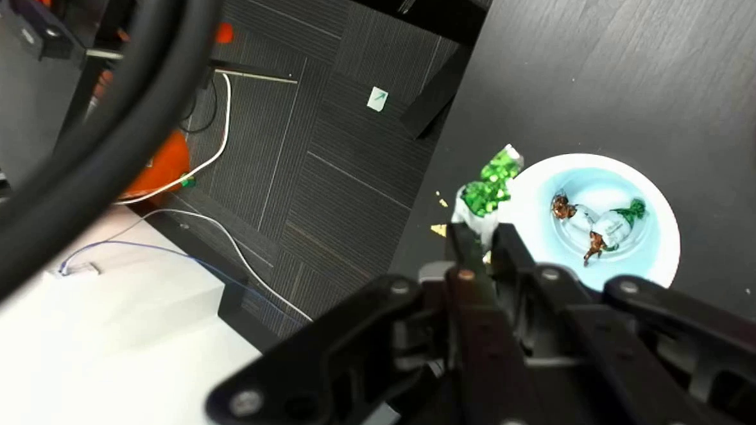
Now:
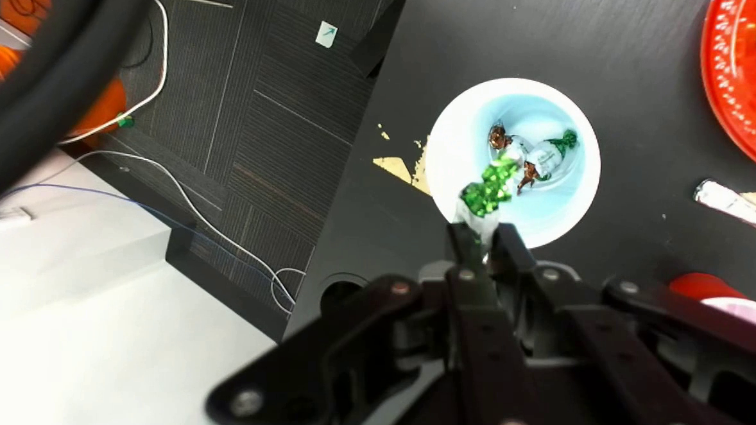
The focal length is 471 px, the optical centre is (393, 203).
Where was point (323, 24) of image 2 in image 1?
[375, 89]
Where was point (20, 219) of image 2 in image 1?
[89, 273]
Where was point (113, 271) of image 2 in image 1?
[168, 326]
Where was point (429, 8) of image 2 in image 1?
[486, 81]
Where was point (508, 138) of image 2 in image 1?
[572, 207]
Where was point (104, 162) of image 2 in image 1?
[167, 220]
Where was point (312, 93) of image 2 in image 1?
[363, 154]
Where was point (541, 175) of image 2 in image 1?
[609, 246]
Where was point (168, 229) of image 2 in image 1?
[222, 285]
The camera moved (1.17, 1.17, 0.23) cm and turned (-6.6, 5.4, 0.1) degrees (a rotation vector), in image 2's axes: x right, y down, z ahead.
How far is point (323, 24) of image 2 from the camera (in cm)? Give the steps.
Same point in image 1: (375, 89)
Lens distortion: small
With the camera's turn undone = (375, 89) rotated by (6.6, -5.4, -0.1) degrees = (328, 28)
Parallax in x = 328 − 323 = 5 px, too small to triangulate
Depth by eye ≈ 127.1 cm
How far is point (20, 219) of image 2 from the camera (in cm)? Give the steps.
Same point in image 1: (89, 273)
Lens distortion: small
With the camera's turn undone = (89, 273) rotated by (6.6, -5.4, -0.1) degrees = (26, 222)
Parallax in x = 26 − 20 = 6 px, too small to triangulate
Depth by eye ≈ 132.3 cm
